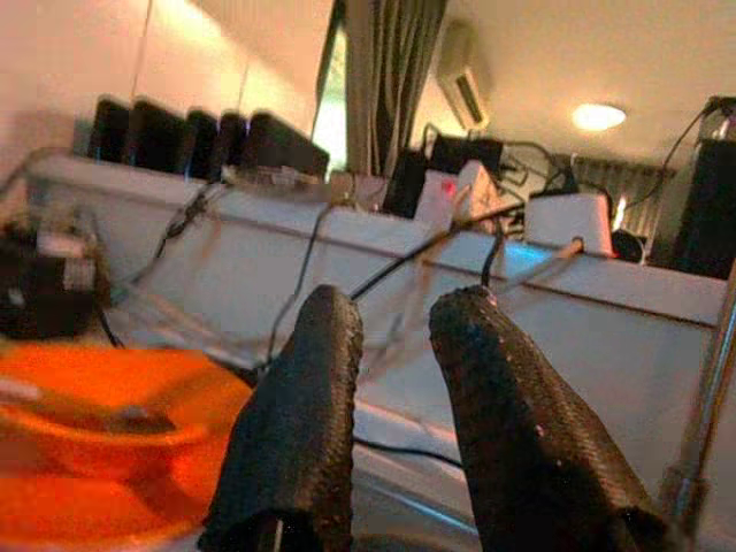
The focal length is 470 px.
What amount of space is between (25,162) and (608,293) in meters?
0.796

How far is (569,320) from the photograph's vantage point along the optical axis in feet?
1.318

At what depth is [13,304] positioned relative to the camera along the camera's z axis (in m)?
0.535

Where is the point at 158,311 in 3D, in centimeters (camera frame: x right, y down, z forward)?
(-27.1, 5.3, 59.7)

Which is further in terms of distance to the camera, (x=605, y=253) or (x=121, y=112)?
(x=121, y=112)

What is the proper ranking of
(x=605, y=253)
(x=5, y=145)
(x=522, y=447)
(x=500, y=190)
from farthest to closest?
(x=5, y=145)
(x=500, y=190)
(x=605, y=253)
(x=522, y=447)

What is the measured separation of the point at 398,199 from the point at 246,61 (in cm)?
70.4

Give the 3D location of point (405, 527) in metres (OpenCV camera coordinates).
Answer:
(0.031, 0.201, 0.357)

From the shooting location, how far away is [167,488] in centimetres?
32.2

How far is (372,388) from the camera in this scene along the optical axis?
1.585 feet

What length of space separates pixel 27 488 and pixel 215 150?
0.469 m

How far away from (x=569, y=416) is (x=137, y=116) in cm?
76.5

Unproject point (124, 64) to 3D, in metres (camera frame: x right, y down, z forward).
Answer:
(-0.417, -0.355, 0.788)

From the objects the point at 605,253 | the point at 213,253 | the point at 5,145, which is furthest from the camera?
the point at 5,145

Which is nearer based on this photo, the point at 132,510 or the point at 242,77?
the point at 132,510

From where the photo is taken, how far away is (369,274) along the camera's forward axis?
47.9 cm

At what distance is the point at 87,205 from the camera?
695mm

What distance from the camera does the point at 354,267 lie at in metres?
0.487

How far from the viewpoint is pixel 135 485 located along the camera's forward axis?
318 mm

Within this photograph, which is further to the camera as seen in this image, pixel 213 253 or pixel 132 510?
pixel 213 253

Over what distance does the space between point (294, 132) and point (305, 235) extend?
0.733 ft

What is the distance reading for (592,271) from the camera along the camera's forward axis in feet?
1.241

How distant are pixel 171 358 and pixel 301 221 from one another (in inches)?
7.52
